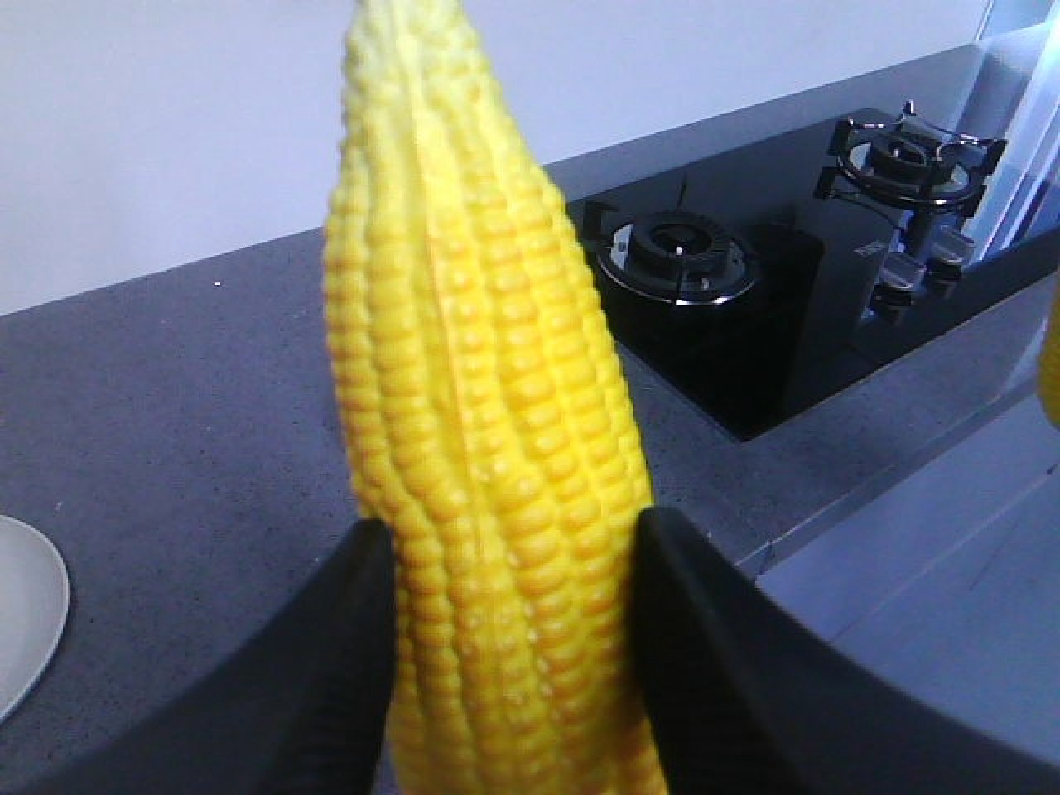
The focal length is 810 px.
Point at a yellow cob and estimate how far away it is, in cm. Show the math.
Position in the image: (494, 439)
Opposite edges: (344, 422), (621, 380)
Apparent size = √((621 − 344)² + (422 − 380)²) = 280 px
Physical size ≈ 4.0 cm
Distance = focal length × physical size / apparent size = 810 × 4.0 / 280 = 11.6 cm
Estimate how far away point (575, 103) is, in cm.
100.8
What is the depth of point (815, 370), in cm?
74.9
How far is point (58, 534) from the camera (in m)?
0.573
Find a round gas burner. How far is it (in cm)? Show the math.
Position in the image: (679, 257)
Opposite edges: (602, 254), (752, 260)
Apparent size = √((752 − 602)² + (260 − 254)²) = 150 px
Physical size ≈ 15.6 cm
Distance = focal length × physical size / apparent size = 810 × 15.6 / 150 = 84.2 cm
